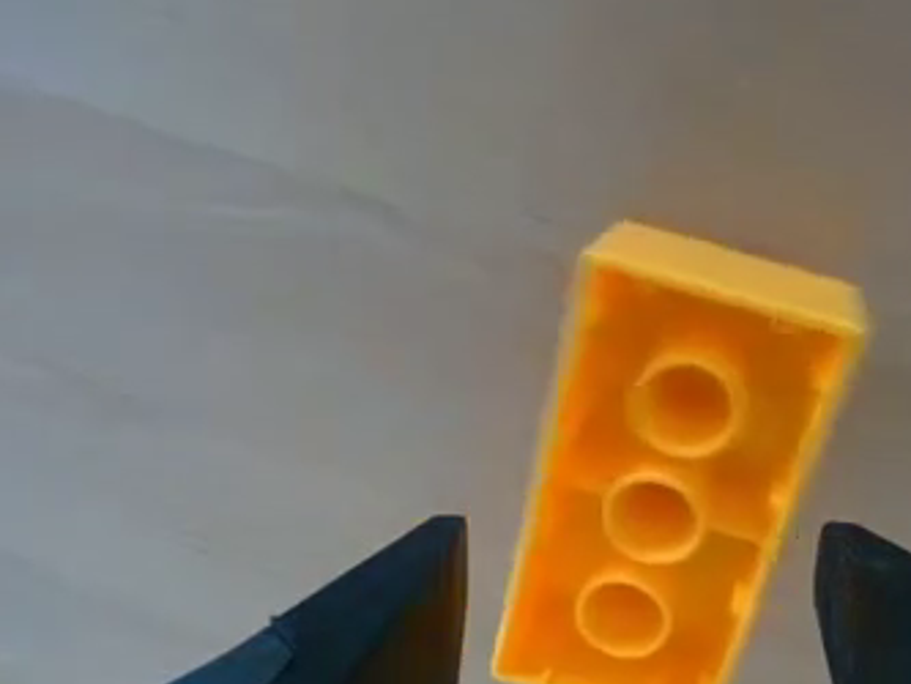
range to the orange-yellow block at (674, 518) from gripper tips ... 1.2cm.
